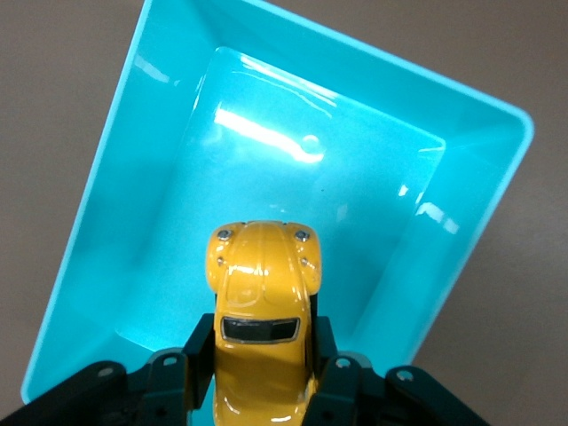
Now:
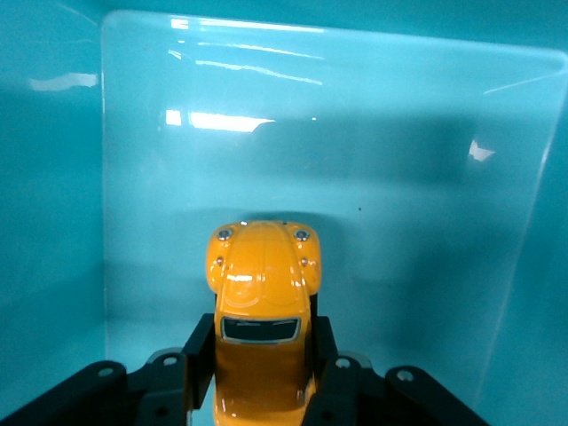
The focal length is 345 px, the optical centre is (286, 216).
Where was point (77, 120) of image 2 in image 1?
[186, 95]
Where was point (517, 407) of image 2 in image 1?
[374, 320]
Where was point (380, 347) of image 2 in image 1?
hidden
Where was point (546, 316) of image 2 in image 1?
[400, 270]
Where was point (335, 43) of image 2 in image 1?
[332, 99]
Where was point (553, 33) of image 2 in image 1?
[432, 128]
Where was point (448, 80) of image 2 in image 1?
[384, 135]
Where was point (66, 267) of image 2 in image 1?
[152, 171]
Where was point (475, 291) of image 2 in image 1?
[372, 255]
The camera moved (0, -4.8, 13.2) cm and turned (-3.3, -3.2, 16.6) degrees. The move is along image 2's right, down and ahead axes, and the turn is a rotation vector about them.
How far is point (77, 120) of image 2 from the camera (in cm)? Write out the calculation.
Match in image 1: (186, 95)
Lens distortion: small
With the camera's turn undone = (186, 95) rotated by (3.3, 3.2, -16.6) degrees = (171, 106)
Shift in x = 171 - 77 = 94 px
Pixels from centre = 171 - 286 = -115 px
Depth = (focal length · move right - pixels from centre · move ahead) / shift = (345 · 0 - (-115) · 13.2) / 94 = (0 - (-1518)) / 94 = 1518 / 94 = 16.1 cm
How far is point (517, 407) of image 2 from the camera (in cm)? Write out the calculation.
Match in image 1: (374, 320)
Lens distortion: small
With the camera's turn undone = (374, 320) rotated by (3.3, 3.2, -16.6) degrees = (417, 268)
Shift in y = 268 - 407 = -139 px
Pixels from centre = 268 - 216 = 52 px
Depth = (focal length · move down - pixels from centre · move ahead) / shift = (345 · (-4.8) - 52 · 13.2) / (-139) = (-1656 - 686.4) / (-139) = -2342.4 / (-139) = 16.9 cm
